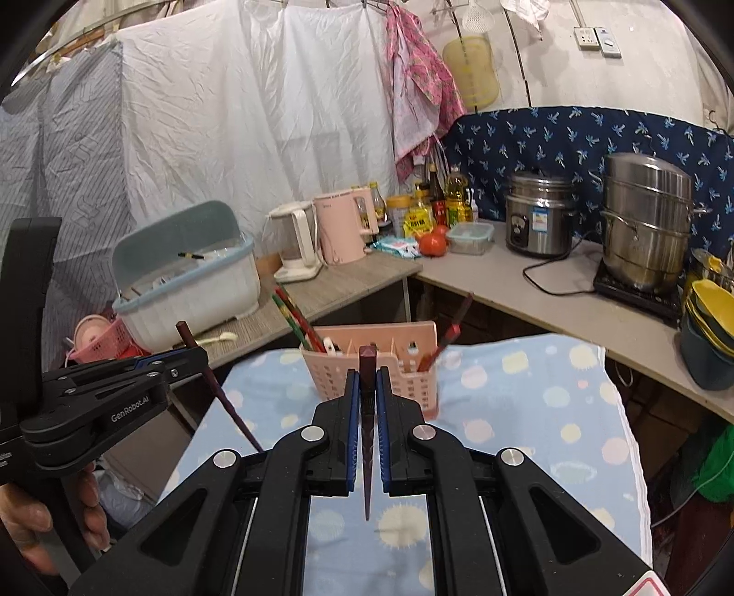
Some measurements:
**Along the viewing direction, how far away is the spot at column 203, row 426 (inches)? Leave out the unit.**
17.8

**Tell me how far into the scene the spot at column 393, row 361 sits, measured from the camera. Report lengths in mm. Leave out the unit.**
358

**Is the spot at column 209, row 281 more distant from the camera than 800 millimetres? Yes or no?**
No

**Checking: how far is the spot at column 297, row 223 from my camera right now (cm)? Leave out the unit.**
77.2

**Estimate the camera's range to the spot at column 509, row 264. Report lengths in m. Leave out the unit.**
0.799

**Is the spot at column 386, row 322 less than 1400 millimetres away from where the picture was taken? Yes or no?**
Yes

